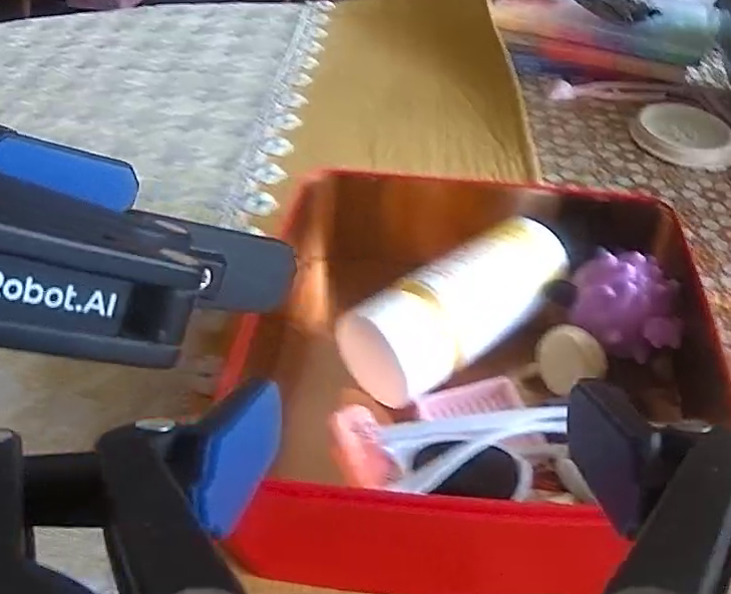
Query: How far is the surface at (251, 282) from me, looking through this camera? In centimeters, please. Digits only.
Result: 17.0
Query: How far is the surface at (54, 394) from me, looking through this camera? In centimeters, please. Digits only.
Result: 32.9
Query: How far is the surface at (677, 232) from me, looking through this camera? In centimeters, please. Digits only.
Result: 32.2
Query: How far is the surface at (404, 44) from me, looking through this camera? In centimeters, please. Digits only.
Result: 62.5
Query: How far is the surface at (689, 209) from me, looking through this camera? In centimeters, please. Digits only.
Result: 44.8
